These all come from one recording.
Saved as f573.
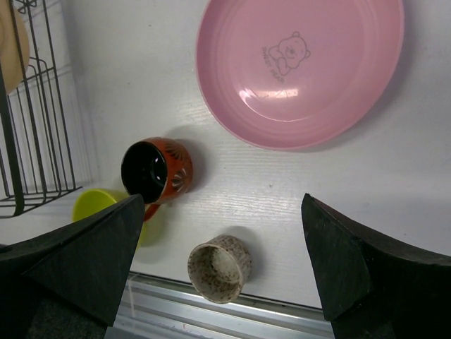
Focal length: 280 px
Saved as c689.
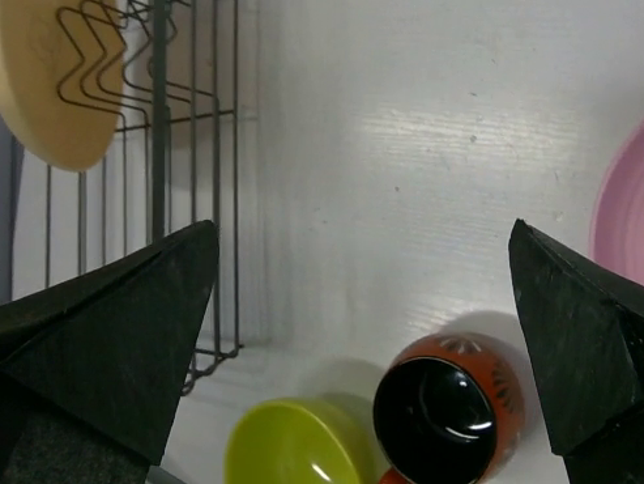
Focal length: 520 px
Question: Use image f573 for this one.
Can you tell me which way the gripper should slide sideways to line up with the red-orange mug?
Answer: left

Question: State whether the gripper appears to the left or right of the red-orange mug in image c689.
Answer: left

